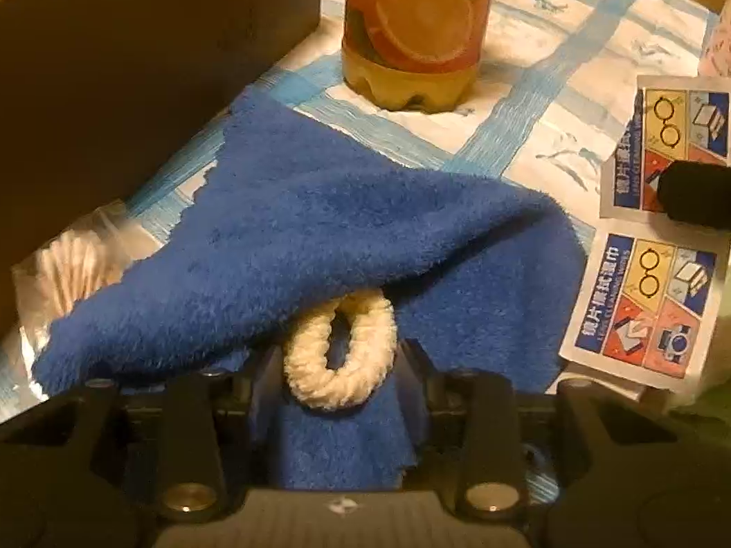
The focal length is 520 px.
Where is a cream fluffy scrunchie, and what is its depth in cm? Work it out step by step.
Pixel: (319, 386)
Edges: (331, 300), (351, 406)
Size in pixels = √((351 − 331)² + (406 − 300)²) = 108 px
Physical size ≈ 3.6 cm
Distance from the camera = focal length × physical size ÷ size in pixels = 520 × 3.6 ÷ 108 = 17.3 cm
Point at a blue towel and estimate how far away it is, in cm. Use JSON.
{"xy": [300, 218], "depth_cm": 18.5}
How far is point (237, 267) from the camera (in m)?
0.153
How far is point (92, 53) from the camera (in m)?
0.176
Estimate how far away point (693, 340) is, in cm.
13.1
